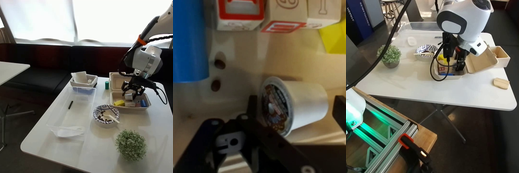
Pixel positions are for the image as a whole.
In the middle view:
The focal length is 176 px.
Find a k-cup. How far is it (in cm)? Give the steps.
Position in the image: (307, 103)
Endpoints: (287, 135), (296, 81)
Apparent size = sqrt((296 - 287)^2 + (135 - 81)^2) = 55 px
Physical size ≈ 4.2 cm
Distance = focal length * physical size / apparent size = 176 * 4.2 / 55 = 13.4 cm
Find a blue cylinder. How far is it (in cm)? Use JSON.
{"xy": [183, 43], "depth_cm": 11.5}
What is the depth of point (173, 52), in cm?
11.5
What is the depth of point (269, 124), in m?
0.145
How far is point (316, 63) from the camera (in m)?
0.180
